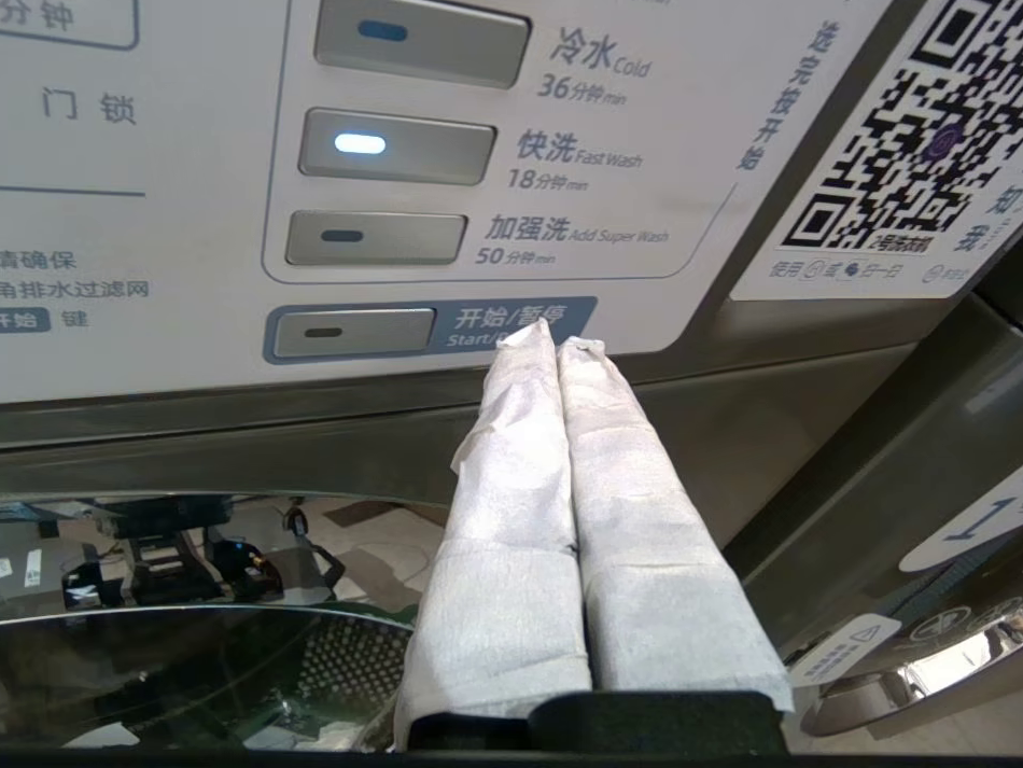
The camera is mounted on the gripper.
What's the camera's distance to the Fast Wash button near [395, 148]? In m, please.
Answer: That's 0.099 metres.
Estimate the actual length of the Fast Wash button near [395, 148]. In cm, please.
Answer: Best guess, 2.8 centimetres.
